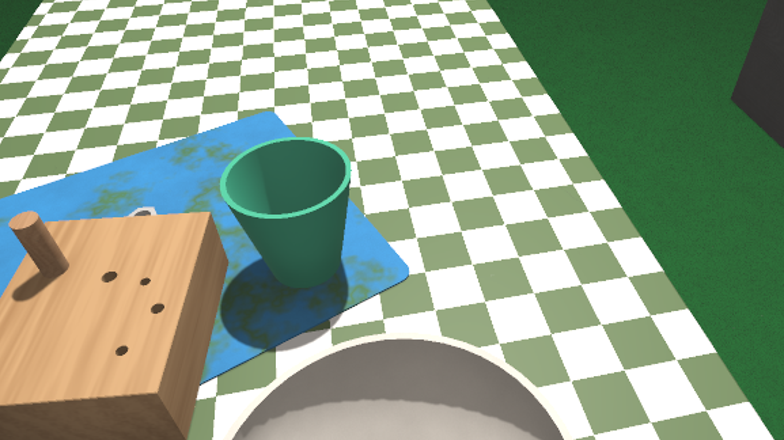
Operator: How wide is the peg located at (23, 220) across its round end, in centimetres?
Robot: 1.4
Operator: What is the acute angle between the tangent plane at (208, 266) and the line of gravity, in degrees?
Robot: 0
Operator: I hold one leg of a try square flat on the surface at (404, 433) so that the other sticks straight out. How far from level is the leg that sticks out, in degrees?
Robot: 51
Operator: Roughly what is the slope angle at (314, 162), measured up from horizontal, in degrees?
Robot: 79
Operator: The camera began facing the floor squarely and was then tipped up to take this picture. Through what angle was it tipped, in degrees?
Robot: 47
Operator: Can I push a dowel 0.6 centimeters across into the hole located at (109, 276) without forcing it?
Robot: Yes
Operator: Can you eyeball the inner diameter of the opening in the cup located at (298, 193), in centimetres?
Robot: 7.3
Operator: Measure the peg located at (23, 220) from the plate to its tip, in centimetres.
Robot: 4.0
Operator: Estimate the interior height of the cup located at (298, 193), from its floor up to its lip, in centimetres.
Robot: 7.5
